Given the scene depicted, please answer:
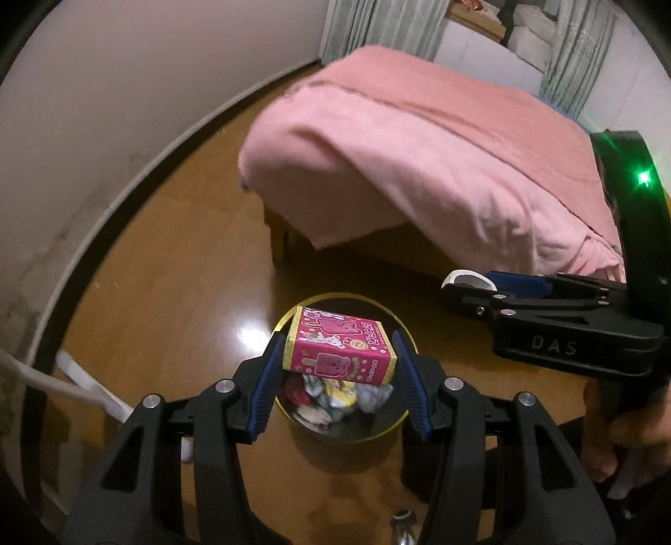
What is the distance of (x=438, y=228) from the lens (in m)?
0.387

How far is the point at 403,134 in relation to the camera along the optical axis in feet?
1.438

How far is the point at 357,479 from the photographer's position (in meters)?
0.457

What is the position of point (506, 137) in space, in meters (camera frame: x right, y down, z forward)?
(0.651, -0.517, 0.735)

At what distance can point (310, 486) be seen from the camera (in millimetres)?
432

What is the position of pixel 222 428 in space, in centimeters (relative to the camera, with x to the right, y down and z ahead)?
(-3.2, 4.3, 5.7)

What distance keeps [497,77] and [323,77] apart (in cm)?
239.4

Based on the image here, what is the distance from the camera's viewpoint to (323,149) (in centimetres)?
32.6

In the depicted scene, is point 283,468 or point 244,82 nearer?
point 283,468

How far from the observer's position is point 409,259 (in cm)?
58.1

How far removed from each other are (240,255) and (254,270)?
0.069 metres

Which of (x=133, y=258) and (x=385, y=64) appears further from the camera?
(x=385, y=64)

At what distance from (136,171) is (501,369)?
1.410 meters

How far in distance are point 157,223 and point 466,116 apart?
3.652 ft

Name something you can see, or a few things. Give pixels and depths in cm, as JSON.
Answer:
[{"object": "brown wooden floor", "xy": [175, 294], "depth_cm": 60.7}, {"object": "dark skirting", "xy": [138, 189], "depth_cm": 68.7}, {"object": "pink blanket", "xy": [420, 159], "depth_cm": 35.3}, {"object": "pink ice-cream box", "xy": [339, 346], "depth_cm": 10.6}]

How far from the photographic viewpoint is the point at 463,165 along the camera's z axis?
0.401 meters

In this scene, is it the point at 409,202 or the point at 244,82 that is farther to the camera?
the point at 244,82

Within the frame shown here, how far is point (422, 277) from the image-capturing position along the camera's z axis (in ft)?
2.627
